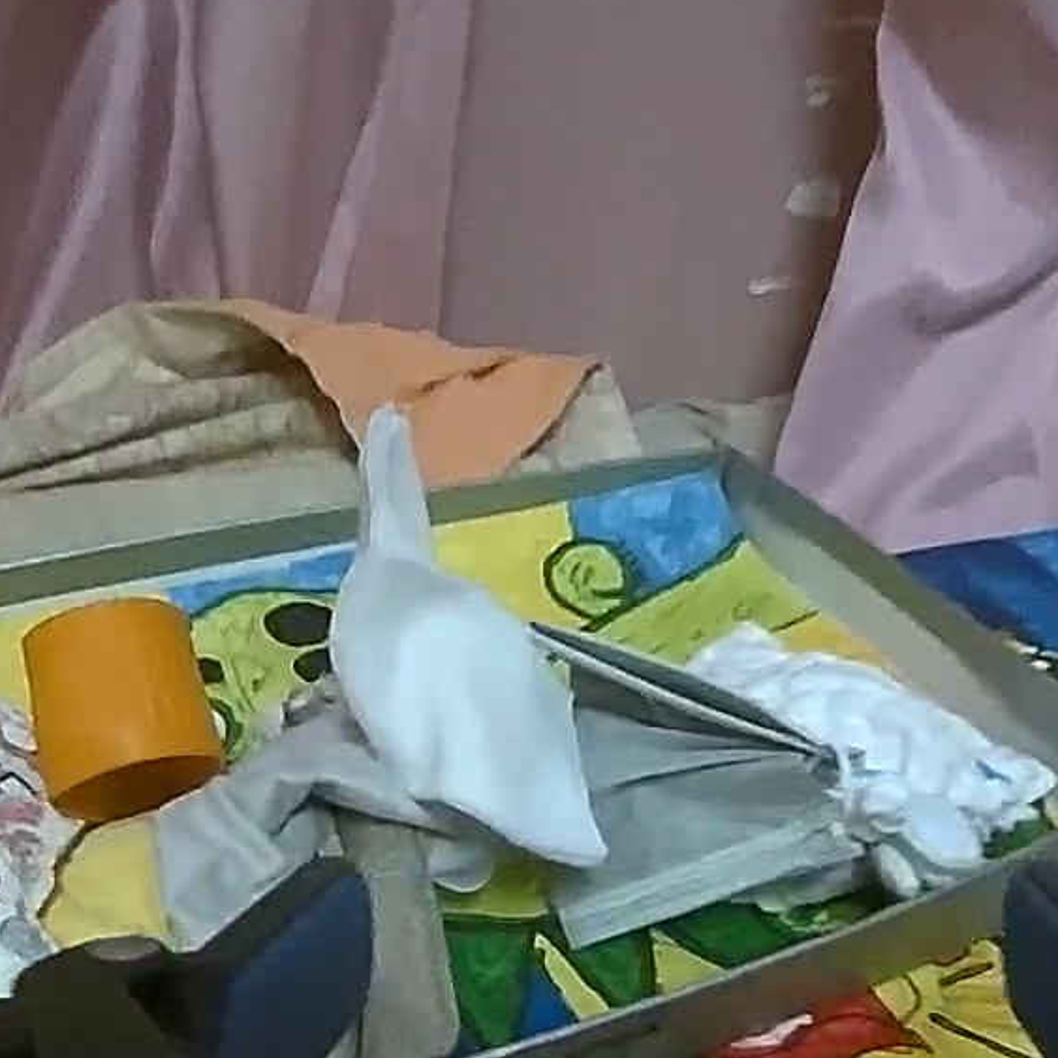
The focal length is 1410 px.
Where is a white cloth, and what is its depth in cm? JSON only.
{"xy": [466, 703], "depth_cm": 33.1}
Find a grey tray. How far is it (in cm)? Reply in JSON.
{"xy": [654, 1051], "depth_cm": 31.8}
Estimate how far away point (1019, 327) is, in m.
0.582
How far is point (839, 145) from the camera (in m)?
0.703
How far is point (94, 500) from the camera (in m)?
0.516
